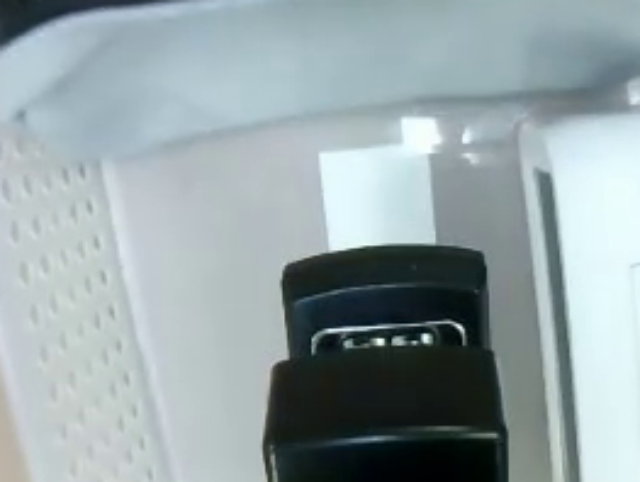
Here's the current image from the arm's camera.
<question>I need to know which of the black stapler @ <380, 432> and the spot at <188, 334> is farther from the camera. Use a full sentence.</question>
<answer>Depth comparison of the black stapler @ <380, 432> and the spot at <188, 334>: the farther is the spot at <188, 334>.</answer>
<question>Distance of the spot at <558, 329> relative to the black stapler @ <380, 432>? Use a full sentence.</question>
<answer>The segment joining the black stapler @ <380, 432> and the spot at <558, 329> has a length of 5.4 inches.</answer>
<question>Find the depth of the spot at <52, 422>. Use a full sentence.</question>
<answer>Relative to the camera, the spot at <52, 422> sits at a depth of 9.9 inches.</answer>
